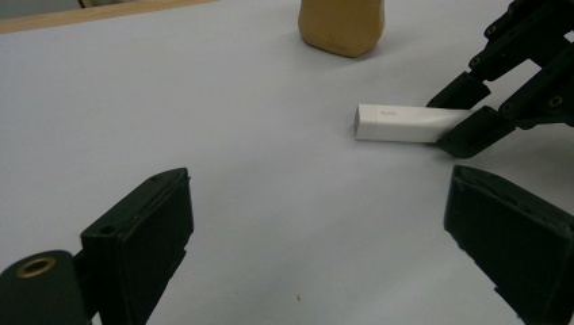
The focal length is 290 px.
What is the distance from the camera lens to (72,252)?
0.157 metres

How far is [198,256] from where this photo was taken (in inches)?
6.21

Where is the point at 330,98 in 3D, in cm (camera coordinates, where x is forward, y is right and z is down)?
(24.8, 3.7, -5.5)

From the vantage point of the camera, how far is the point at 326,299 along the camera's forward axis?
0.477 ft

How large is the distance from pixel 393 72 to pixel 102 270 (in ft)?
0.910

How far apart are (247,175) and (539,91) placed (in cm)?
17.0

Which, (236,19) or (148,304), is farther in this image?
(236,19)

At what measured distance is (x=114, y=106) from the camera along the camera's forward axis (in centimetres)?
23.5

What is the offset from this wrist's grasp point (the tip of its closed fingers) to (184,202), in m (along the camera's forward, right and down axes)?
(-0.026, -0.040, 0.004)

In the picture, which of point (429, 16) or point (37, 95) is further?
point (429, 16)

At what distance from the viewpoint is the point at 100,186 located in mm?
185

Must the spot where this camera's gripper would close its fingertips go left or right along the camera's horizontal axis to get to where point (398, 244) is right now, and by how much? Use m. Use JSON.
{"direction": "right", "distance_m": 0.053}

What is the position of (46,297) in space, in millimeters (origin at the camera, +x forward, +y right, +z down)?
(53, -43, 24)

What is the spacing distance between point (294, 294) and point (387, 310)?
0.151 feet

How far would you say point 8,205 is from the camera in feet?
0.573

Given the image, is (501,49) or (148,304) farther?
(501,49)

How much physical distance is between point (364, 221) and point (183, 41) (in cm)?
25.7

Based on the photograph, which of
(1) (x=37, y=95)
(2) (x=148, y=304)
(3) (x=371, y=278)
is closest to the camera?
(2) (x=148, y=304)

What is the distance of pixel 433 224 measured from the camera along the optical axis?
0.174 metres

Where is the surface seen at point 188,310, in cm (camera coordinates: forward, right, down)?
(14.0, -4.7, 7.1)

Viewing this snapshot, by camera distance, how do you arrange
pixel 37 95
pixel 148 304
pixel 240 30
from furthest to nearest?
pixel 240 30 → pixel 37 95 → pixel 148 304

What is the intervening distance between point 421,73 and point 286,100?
13.5 centimetres

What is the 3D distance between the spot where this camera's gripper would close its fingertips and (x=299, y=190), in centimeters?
7.5

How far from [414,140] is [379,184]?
48 millimetres

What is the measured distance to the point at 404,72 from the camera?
0.277 metres

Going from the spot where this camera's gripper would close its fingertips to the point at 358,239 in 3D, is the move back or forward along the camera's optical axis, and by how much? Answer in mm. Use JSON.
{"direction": "forward", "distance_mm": 53}

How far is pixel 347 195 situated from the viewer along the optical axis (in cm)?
18.6
